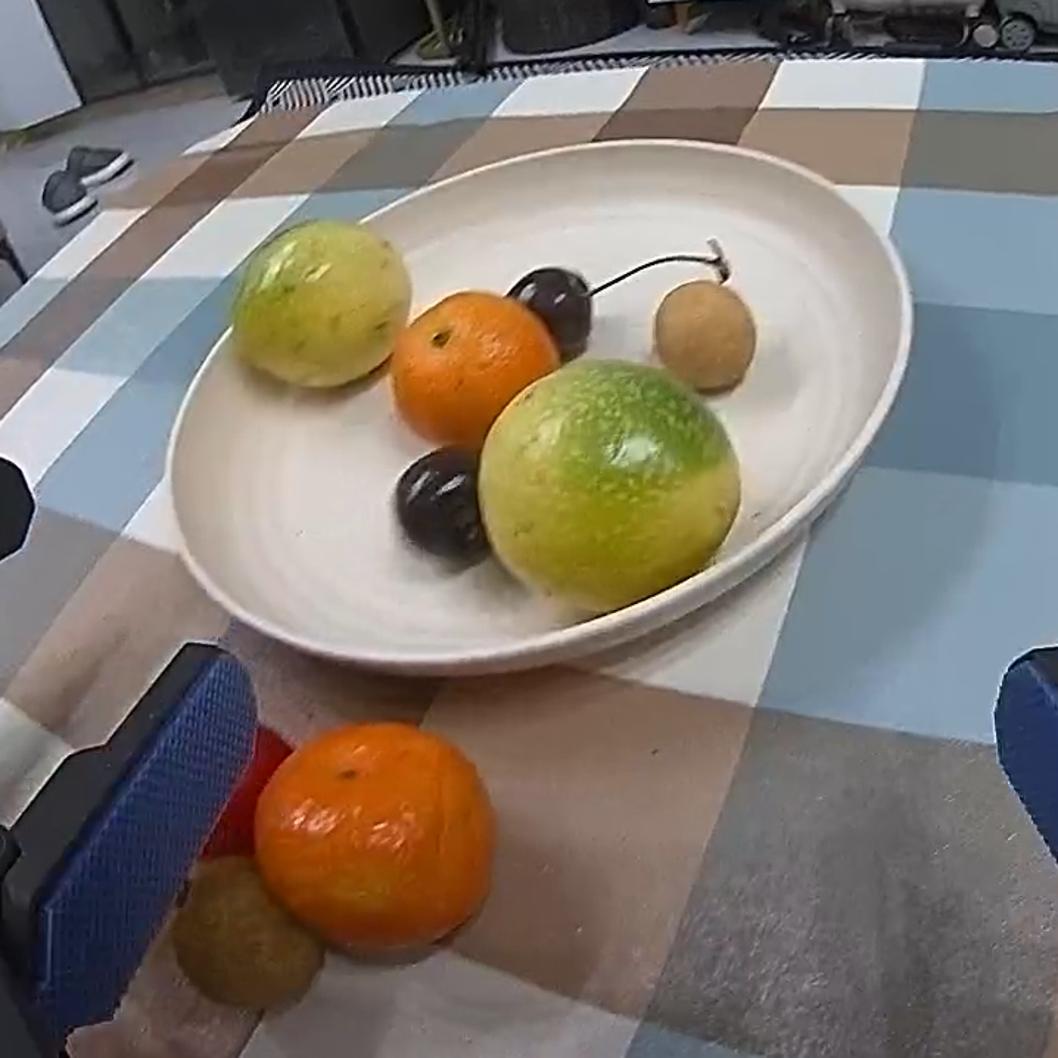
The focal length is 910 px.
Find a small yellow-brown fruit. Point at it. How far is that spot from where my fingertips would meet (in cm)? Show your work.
Where the fingertips would meet: at (633, 658), depth ≈ 12.9 cm
Small yellow-brown fruit: at (702, 321), depth ≈ 21.9 cm
Forward = object depth - fingertip depth = 21.9 - 12.9 = 9.0 cm
Right of the fingertips ≈ 1.7 cm
Down from the fingertips ≈ -5.8 cm
Total distance = √(forward² + right² + down²) = √(9.0² + 1.7² + (-5.8)²) = 10.8 cm
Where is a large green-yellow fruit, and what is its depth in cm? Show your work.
Location: (603, 475)
Opposite edges: (490, 540), (720, 424)
Apparent size = √((720 - 490)² + (540 - 424)²) = 258 px
Physical size ≈ 4.9 cm
Distance from the camera = focal length × physical size / apparent size = 910 × 4.9 / 258 = 17.3 cm
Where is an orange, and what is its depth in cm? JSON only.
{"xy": [375, 827], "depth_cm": 12.5}
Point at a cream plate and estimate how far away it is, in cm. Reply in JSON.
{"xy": [285, 481], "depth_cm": 23.9}
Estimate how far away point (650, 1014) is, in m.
0.125
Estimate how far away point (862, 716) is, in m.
0.159
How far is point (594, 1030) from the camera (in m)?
0.124
